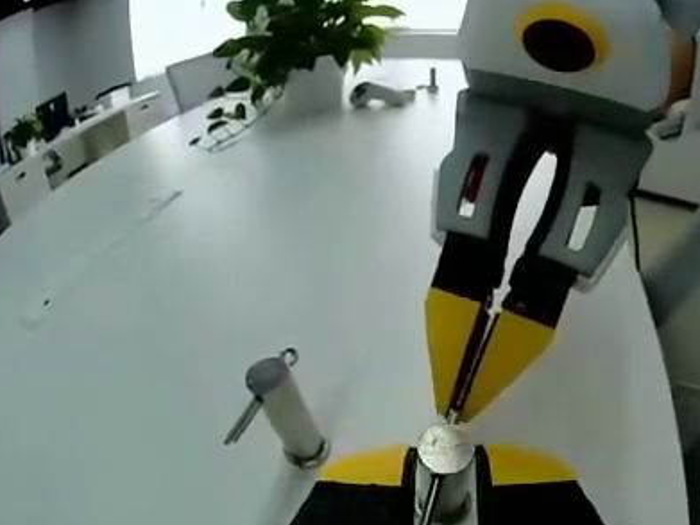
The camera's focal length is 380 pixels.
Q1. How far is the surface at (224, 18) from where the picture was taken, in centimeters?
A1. 262.9 centimeters.

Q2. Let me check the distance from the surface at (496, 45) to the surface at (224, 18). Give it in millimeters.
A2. 3429 millimeters.

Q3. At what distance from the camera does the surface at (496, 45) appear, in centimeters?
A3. 10.0 centimeters.

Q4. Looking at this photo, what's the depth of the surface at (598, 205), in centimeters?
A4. 11.5 centimeters.

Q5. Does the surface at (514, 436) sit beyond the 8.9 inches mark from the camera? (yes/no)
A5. No.

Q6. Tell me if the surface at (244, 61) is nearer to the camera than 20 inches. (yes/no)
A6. No.

